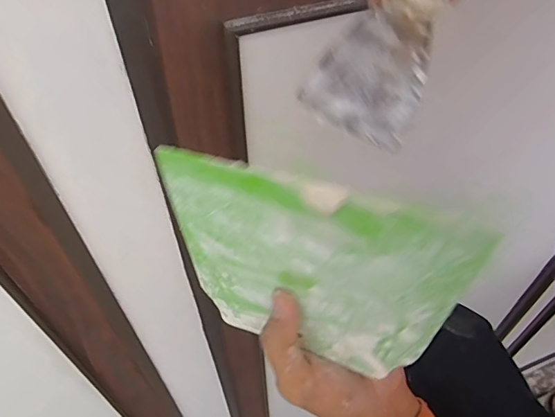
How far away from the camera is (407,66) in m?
0.245

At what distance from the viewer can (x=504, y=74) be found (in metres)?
0.993

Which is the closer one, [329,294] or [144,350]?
[329,294]

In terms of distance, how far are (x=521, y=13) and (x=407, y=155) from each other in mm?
396

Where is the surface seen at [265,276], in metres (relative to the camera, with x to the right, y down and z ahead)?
(-0.007, 0.040, 0.258)

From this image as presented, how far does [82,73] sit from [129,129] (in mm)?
67

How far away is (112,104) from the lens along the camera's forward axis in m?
0.390

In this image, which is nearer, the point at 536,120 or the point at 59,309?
the point at 59,309

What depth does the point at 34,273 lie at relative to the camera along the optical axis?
1.673 ft

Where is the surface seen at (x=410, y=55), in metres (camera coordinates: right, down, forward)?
(0.074, -0.086, 0.246)

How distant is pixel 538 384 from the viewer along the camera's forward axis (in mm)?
730

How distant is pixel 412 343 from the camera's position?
23.5 cm

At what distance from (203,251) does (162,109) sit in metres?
0.200

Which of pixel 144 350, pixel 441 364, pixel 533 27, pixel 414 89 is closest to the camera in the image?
pixel 414 89

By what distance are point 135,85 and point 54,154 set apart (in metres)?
0.103

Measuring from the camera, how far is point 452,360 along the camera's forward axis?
38.8cm

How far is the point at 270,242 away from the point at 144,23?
0.761 ft

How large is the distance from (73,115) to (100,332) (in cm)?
37.4

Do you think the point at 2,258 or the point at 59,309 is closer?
the point at 2,258

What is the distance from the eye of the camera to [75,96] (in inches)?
14.72

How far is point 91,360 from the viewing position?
683 mm

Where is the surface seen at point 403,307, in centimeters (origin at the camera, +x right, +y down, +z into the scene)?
(6.5, 5.0, 22.4)

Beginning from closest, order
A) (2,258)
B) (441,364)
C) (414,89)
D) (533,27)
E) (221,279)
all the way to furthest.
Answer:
(414,89) < (221,279) < (441,364) < (2,258) < (533,27)
